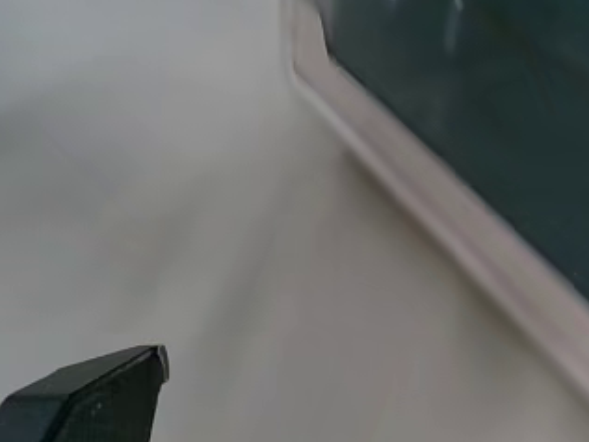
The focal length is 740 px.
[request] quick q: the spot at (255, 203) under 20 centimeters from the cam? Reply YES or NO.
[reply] NO
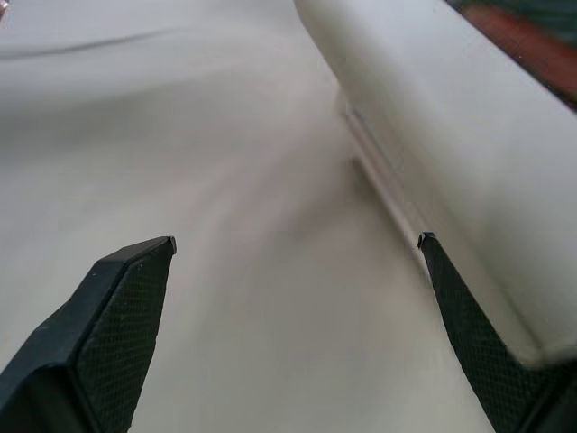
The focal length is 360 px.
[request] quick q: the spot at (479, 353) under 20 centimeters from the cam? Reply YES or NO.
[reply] YES
